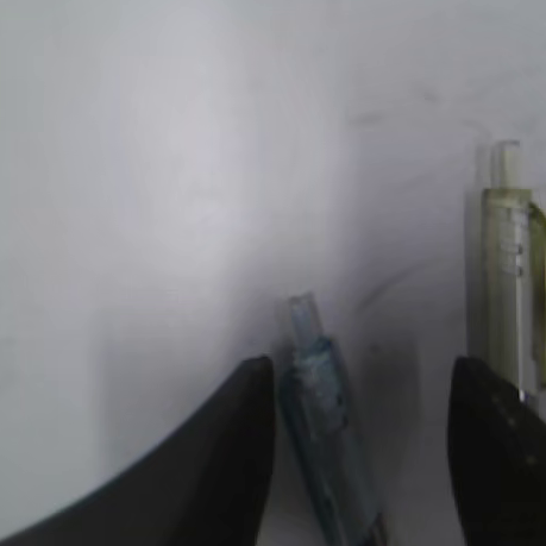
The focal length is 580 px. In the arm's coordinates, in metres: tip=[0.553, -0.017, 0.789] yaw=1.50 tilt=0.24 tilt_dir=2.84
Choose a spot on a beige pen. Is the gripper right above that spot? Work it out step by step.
Beige pen: pixel (509, 289)
Where the gripper would land: (356, 383)
Error right in the image ≈ 0.034 m
Error up in the image ≈ 0.023 m
Image right, in the arm's axes = (cos(yaw), sin(yaw)) = (cos(1.50), sin(1.50)) = (0.071, 0.997)
Image up, in the arm's axes = (-sin(yaw), cos(yaw)) = (-0.997, 0.071)
Move = error right * image right + error up * image up = 0.034 * (0.071, 0.997) + 0.023 * (-0.997, 0.071) = (-0.021, 0.036) m
Target = tip + move = (0.553, -0.017) + (-0.021, 0.036) = (0.532, 0.019) m
Distance to move = sqrt((-0.021)^2 + 0.036^2) = 0.042 m
Lined up (within 0.02 m)? 0.042 >= 0.02, so no
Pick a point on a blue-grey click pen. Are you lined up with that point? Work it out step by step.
Blue-grey click pen: pixel (326, 444)
Where the gripper would land: (356, 383)
Error right in the image ≈ -0.007 m
Error up in the image ≈ -0.013 m
Image right, in the arm's axes = (cos(yaw), sin(yaw)) = (cos(1.50), sin(1.50)) = (0.071, 0.997)
Image up, in the arm's axes = (-sin(yaw), cos(yaw)) = (-0.997, 0.071)
Move = error right * image right + error up * image up = -0.007 * (0.071, 0.997) + (-0.013) * (-0.997, 0.071) = (0.012, -0.008) m
Target = tip + move = (0.553, -0.017) + (0.012, -0.008) = (0.565, -0.025) m
Distance to move = sqrt(0.012^2 + (-0.008)^2) = 0.014 m
Lined up (within 0.02 m)? 0.014 < 0.02, so yes
